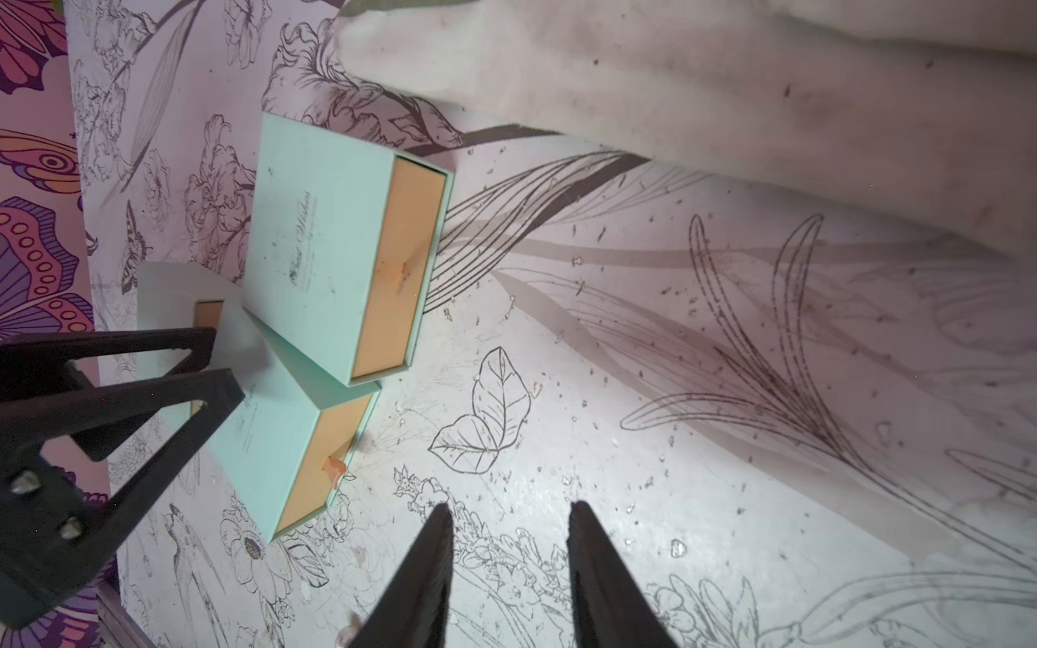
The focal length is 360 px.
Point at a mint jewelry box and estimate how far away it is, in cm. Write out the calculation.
Position in the image: (351, 201)
Opposite edges: (310, 358), (359, 140)
Apparent span = √((359 - 310)² + (358 - 140)²) = 223 px
True span ≈ 9.0 cm
Depth = focal length · true span / apparent span = 360 · 9.0 / 223 = 14.5 cm
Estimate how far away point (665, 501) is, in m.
0.129
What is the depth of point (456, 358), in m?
0.169
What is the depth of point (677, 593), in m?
0.129
